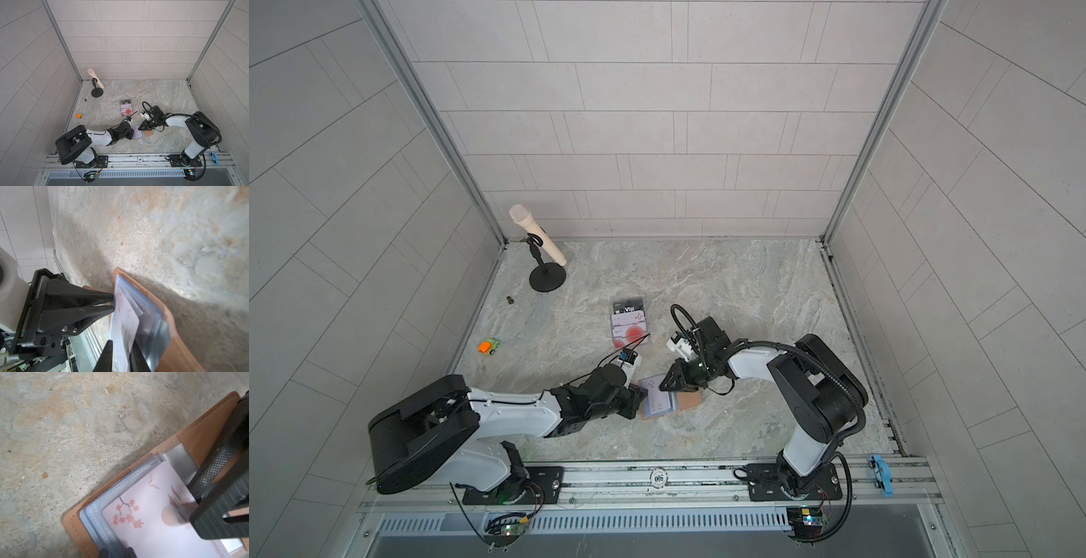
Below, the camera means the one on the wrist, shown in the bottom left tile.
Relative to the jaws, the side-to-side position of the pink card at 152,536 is 2 centimeters right.
